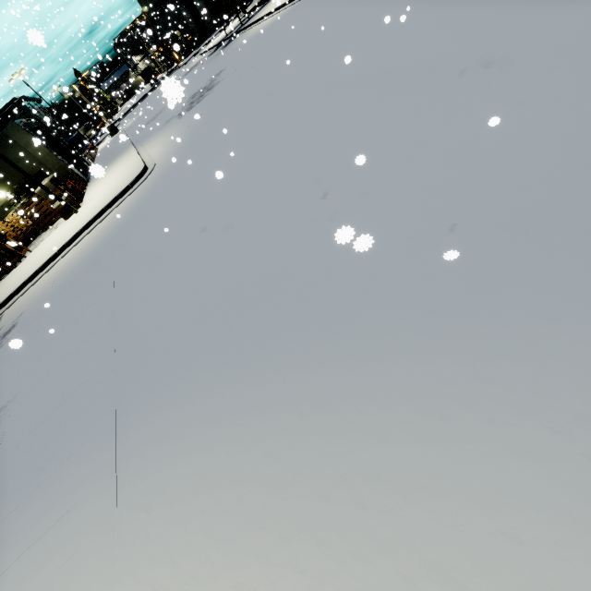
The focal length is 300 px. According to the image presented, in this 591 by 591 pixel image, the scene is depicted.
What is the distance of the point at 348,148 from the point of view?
5156mm

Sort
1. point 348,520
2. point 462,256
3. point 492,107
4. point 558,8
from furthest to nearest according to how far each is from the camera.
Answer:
point 558,8
point 492,107
point 462,256
point 348,520

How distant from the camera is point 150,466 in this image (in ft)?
11.0

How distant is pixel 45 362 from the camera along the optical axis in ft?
22.5

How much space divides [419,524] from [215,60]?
35.4 m

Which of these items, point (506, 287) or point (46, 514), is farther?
point (46, 514)

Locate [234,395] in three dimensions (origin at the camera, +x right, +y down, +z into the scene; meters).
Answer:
(-0.69, 1.12, 3.31)

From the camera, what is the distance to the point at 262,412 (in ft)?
9.83

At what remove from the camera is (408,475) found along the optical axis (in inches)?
81.6

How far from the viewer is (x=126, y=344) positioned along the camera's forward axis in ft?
17.4

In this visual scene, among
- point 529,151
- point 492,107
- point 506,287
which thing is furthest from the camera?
point 492,107

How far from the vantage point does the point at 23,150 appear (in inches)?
782

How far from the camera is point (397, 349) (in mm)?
2621

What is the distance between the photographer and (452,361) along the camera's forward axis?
234 cm

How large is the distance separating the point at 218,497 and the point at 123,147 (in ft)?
92.5

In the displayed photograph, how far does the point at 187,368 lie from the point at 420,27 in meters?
8.48

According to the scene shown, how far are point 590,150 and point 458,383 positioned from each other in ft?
8.43

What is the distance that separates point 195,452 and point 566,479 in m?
3.06

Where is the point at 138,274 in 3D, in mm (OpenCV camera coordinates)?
(-3664, -486, 6918)

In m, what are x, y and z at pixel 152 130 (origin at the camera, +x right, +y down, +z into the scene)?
(-10.55, -12.18, 21.84)

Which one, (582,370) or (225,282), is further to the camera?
(225,282)

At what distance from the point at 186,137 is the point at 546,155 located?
14.2 metres

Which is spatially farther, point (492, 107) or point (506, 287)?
point (492, 107)
